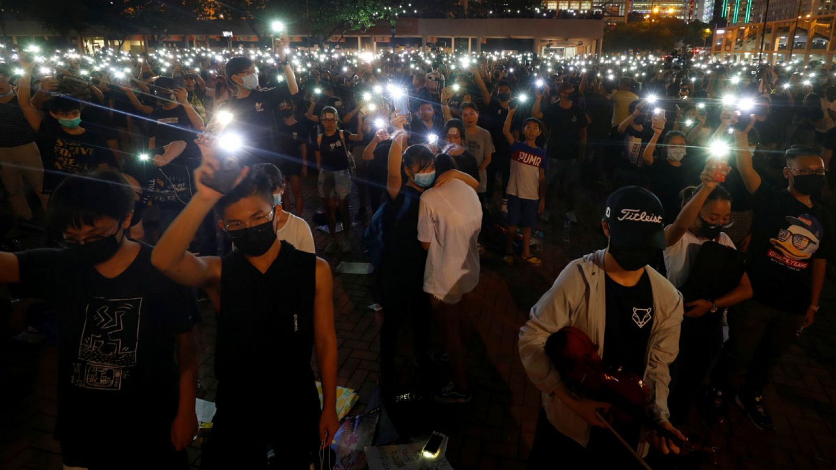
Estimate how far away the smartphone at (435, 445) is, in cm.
336.9
